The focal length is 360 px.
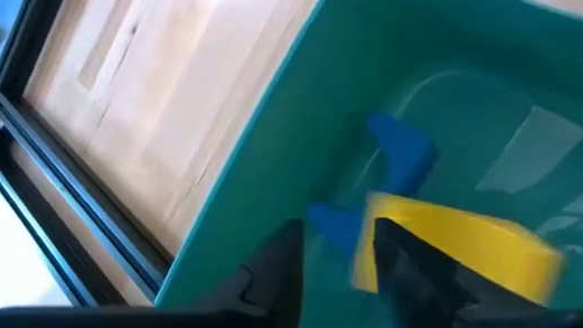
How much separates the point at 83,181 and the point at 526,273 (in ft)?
0.99

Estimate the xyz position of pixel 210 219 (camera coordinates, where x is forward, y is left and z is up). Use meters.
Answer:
(0.151, 0.033, -0.023)

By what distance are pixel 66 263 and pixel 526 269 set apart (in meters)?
0.30

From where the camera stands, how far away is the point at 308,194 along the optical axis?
0.614 feet

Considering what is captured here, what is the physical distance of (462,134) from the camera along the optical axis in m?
0.17

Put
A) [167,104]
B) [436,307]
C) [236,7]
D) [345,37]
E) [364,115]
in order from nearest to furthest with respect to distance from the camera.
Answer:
1. [436,307]
2. [345,37]
3. [364,115]
4. [236,7]
5. [167,104]

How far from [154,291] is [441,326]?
0.715 ft

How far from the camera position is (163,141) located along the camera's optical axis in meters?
0.27

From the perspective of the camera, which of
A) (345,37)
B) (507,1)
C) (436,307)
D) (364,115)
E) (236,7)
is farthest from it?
(236,7)

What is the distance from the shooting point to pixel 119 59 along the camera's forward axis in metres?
0.30

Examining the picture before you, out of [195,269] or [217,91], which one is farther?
[217,91]

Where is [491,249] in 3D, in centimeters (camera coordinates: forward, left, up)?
(11.0, -6.3, -2.7)

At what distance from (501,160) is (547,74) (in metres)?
0.04

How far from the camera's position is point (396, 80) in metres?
0.18

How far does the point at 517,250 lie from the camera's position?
10.5cm

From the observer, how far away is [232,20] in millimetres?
248

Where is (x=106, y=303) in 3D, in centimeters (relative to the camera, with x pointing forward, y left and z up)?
(25.9, 13.1, -9.9)

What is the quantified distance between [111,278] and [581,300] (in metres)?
0.28

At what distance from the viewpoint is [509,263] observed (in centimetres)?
10.5

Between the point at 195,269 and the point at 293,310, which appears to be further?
the point at 195,269

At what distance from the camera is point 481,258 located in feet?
0.36

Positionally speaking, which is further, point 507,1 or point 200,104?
point 200,104

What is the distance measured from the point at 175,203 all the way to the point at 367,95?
157 mm
